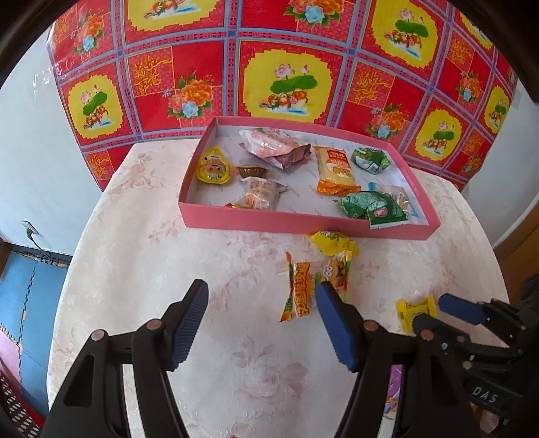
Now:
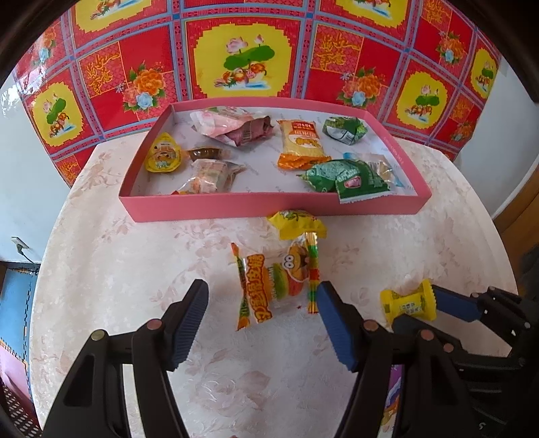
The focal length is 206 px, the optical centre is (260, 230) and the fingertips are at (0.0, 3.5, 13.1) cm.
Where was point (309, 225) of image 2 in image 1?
[347, 244]
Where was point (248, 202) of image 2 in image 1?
[295, 221]
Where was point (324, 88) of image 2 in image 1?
[355, 119]
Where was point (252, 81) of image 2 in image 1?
[294, 107]
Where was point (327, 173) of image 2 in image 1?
[360, 202]
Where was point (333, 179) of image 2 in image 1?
[364, 208]
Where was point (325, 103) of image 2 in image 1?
[355, 134]
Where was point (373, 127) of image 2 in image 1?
[395, 160]
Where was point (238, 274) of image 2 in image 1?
[288, 277]
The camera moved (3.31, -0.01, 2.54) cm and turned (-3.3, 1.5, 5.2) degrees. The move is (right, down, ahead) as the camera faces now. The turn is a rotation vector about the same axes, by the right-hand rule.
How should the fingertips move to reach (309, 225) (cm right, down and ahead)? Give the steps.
In image 1: (347, 244)
Lens distortion: too large to triangulate
Estimated depth ≈ 12.8 cm
Right of the camera = (x - centre x) · depth / focal length = (309 - 260) · 12.8 / 206 = 3.0 cm
Down from the camera = (y - centre y) · depth / focal length = (225 - 230) · 12.8 / 206 = -0.3 cm
From the fingertips = (right, down, depth) - fingertips = (3.0, -0.3, 12.8) - (0.0, 3.5, 13.1) = (3.0, -3.8, -0.3) cm
Between the fingers? no
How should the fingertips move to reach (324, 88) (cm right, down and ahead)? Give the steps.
In image 1: (355, 119)
Lens distortion: too large to triangulate
Estimated depth ≈ 21.6 cm
Right of the camera ≈ 8.4 cm
Down from the camera ≈ -18.7 cm
From the fingertips = (right, down, depth) - fingertips = (8.4, -18.7, 21.6) - (0.0, 3.5, 13.1) = (8.4, -22.2, 8.5) cm
Between the fingers? no
